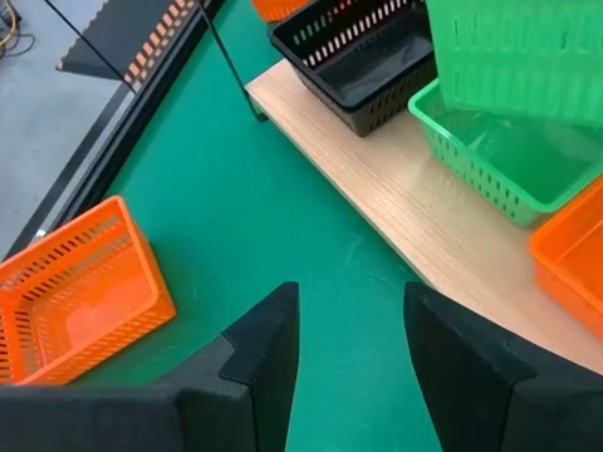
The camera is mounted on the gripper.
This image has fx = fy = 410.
<question>From where the camera sits, does the spot at (356, 430) lie nearer than the spot at (184, 112)?</question>
<answer>Yes</answer>
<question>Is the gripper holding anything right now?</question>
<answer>No, nothing is between its fingers.</answer>
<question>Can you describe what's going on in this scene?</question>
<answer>A pair of black gripper fingers reaches over a green surface with an orange basket sitting off to the left. On the right, a light wooden board holds black, green and orange plastic baskets. A grey floor and some thin black rods or cables show at the upper left.</answer>
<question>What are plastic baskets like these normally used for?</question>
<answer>They are normally used for storing and sorting small items.</answer>
